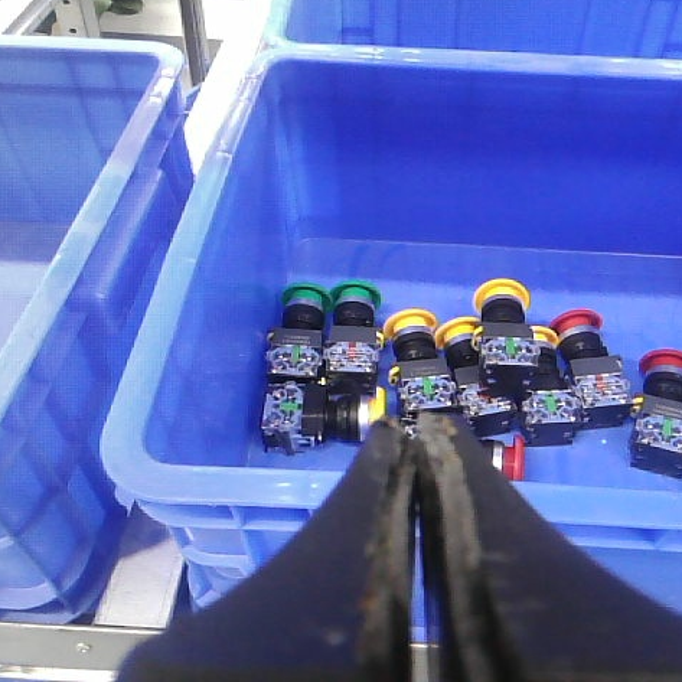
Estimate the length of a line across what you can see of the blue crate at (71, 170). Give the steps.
Physical size ≈ 34.3 cm
Opposite edges: (71, 41), (71, 617)
Apparent size = 617 − 41 = 576 px
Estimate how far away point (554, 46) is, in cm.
74.8
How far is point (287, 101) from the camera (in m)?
0.476
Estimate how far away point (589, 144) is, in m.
0.498
